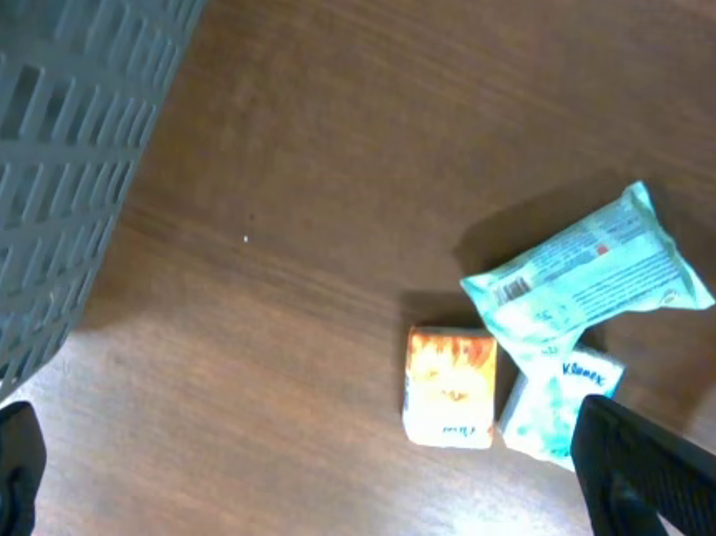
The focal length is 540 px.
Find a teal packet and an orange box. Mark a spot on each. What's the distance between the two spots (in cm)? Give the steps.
Teal packet: at (607, 269), depth ≈ 32.0 cm
Orange box: at (449, 400), depth ≈ 34.7 cm
Offset in the image plane ≈ 12.3 cm
Depth offset = 34.7 - 32.0 = 2.7 cm
Total distance = √(offset in the image plane² + depth offset²) = √(12.3² + 2.7²) = 12.6 cm
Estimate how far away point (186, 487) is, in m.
0.397
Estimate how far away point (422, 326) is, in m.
0.369
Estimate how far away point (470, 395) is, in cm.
34.5
